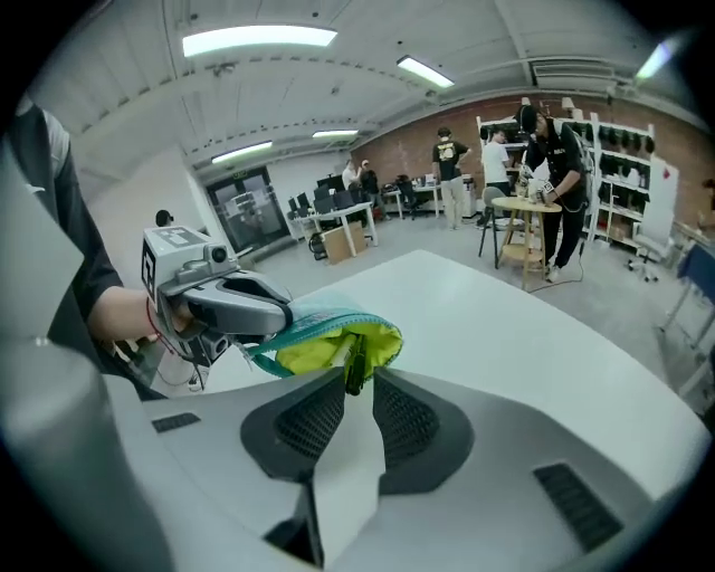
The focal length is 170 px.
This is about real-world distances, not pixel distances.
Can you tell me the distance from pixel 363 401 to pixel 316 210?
323.8 centimetres

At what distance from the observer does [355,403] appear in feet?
0.589

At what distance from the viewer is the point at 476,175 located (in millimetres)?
2845

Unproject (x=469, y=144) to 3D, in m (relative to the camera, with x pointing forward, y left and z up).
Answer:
(2.568, -2.356, 2.996)

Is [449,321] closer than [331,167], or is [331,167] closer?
[449,321]

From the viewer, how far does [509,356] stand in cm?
16.0

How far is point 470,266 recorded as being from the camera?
1688 millimetres

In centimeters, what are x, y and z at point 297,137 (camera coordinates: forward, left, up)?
(336.7, 155.2, 378.1)

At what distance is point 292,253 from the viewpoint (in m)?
4.267

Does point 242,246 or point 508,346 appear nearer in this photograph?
point 508,346

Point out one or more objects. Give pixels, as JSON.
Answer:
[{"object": "dark pen", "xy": [352, 368]}, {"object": "pouch", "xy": [325, 350]}]

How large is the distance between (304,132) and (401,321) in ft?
15.721

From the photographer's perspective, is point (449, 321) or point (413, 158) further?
point (413, 158)

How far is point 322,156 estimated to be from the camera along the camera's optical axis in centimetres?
484.2

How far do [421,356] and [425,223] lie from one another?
385.8 cm

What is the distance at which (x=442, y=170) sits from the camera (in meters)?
2.293

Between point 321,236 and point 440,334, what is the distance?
2527 mm

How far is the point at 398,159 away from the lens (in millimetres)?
4102
